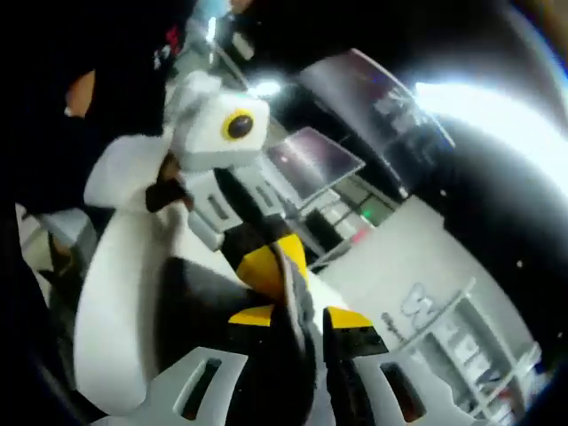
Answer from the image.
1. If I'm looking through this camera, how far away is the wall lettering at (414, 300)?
210 cm.
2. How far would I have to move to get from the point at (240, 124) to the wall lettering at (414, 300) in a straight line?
287 cm.
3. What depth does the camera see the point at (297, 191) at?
54 cm.
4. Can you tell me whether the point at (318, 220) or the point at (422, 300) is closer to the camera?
The point at (422, 300).
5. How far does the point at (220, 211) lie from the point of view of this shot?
13 cm.
